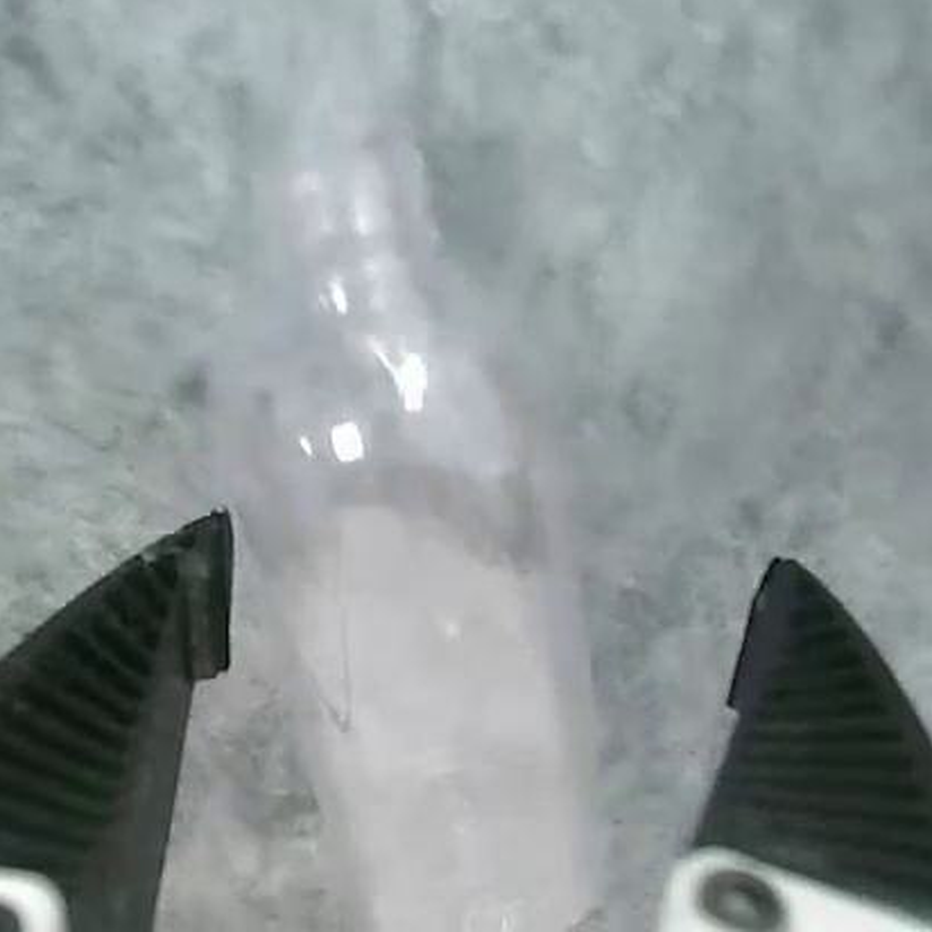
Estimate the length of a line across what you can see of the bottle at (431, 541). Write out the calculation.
True span ~ 5.0 cm
Edges: (251, 581), (561, 513)
Apparent span = sqrt((561 - 251)**2 + (581 - 513)**2) = 317 px
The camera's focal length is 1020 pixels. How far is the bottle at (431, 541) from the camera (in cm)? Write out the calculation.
Depth = focal length * true span / apparent span = 1020 * 5.0 / 317 = 16.1 cm
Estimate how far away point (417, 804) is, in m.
0.180
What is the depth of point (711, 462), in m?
0.158
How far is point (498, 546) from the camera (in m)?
0.163
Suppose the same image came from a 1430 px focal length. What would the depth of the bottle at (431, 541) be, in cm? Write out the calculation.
Depth = focal length * true span / apparent span = 1430 * 5.0 / 317 = 22.6 cm
